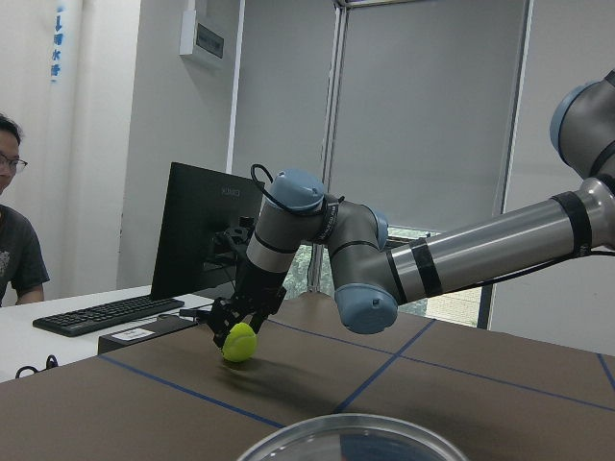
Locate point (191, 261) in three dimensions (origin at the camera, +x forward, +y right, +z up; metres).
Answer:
(1.115, -0.290, -0.073)

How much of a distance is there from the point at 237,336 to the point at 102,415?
0.26m

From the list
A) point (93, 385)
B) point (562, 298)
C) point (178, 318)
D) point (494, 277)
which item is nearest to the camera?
point (494, 277)

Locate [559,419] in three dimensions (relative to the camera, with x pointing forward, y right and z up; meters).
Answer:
(0.689, 0.391, -0.290)

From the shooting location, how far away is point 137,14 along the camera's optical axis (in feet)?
7.39

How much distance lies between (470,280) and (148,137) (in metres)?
2.22

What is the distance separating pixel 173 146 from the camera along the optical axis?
2575 mm

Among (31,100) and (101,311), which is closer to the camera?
(101,311)

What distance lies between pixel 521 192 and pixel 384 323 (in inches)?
76.42

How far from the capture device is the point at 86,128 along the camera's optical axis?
7.852ft

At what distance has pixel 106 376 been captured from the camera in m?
0.66

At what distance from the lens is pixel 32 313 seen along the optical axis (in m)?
1.24

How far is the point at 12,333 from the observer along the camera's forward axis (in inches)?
42.24

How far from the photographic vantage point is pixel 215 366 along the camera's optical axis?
0.75 metres

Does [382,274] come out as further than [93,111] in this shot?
No

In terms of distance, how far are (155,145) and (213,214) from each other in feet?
4.81

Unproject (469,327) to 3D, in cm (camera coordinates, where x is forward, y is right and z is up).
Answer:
(119.6, 43.4, -25.4)

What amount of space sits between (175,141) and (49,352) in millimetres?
1790

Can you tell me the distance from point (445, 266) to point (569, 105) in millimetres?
281

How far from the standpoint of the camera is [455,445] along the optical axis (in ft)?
1.90

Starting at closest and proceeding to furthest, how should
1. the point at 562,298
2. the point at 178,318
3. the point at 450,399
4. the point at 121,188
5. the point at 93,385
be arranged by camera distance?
the point at 93,385 < the point at 450,399 < the point at 178,318 < the point at 562,298 < the point at 121,188

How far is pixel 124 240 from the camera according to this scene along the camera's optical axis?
7.669 feet
